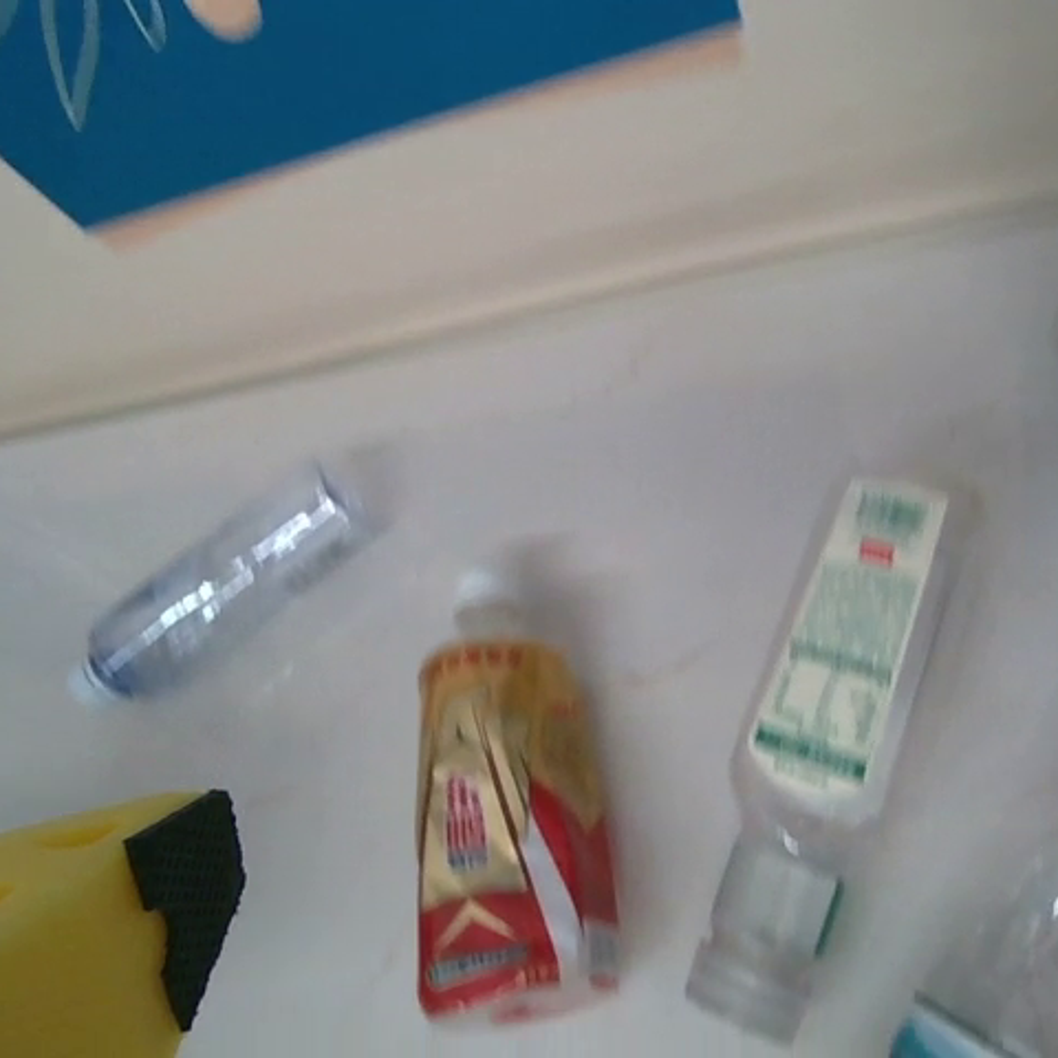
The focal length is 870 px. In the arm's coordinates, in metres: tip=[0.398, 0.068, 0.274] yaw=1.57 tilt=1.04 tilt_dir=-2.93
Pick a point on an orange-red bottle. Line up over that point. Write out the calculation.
Orange-red bottle: at (505, 827)
Spot straight below the gripper: (897, 984)
Gap right in the image ≈ -0.129 m
Gap up in the image ≈ 0.050 m
Image right, in the arm's axes = (cos(yaw), sin(yaw)) = (cos(1.57), sin(1.57)) = (0.001, 1.000)
Image up, in the arm's axes = (-sin(yaw), cos(yaw)) = (-1.000, 0.001)
Move = gap right × image right + gap up × image up = -0.129 × (0.001, 1.000) + 0.050 × (-1.000, 0.001) = (-0.050, -0.129) m
New position = tip + move = (0.398, 0.068) + (-0.050, -0.129) = (0.348, -0.061) m
Distance to move = √((-0.050)² + (-0.129)²) = 0.138 m
Lined up before the move (within 0.02 m)? 0.138 ≥ 0.02, so no
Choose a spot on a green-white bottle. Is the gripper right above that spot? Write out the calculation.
Green-white bottle: at (840, 662)
Spot straight below the gripper: (897, 984)
Gap right in the image ≈ 0.000 m
Gap up in the image ≈ 0.096 m
Image right, in the arm's axes = (cos(yaw), sin(yaw)) = (cos(1.57), sin(1.57)) = (0.001, 1.000)
Image up, in the arm's axes = (-sin(yaw), cos(yaw)) = (-1.000, 0.001)
Move = gap right × image right + gap up × image up = 0.000 × (0.001, 1.000) + 0.096 × (-1.000, 0.001) = (-0.096, 0.000) m
New position = tip + move = (0.398, 0.068) + (-0.096, 0.000) = (0.302, 0.068) m
Distance to move = √((-0.096)² + 0.000²) = 0.096 m
Lined up (within 0.02 m)? 0.096 ≥ 0.02, so no
